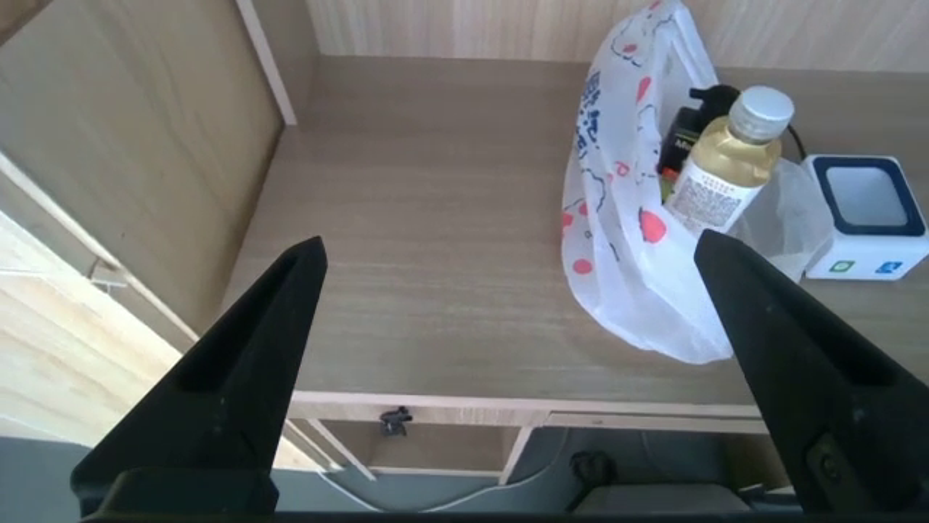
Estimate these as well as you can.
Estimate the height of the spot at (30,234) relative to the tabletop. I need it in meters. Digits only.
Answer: 0.159
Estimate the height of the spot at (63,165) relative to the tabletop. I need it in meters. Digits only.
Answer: 0.178
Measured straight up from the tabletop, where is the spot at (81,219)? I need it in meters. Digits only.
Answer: 0.147
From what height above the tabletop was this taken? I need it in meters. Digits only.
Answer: 0.400
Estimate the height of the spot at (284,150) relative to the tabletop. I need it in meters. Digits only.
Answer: 0.000
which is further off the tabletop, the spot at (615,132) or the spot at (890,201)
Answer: spot at (615,132)
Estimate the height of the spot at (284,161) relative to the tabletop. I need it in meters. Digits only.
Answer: 0.000
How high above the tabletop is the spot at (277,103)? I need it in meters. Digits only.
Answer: 0.026
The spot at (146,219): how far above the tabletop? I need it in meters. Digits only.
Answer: 0.099
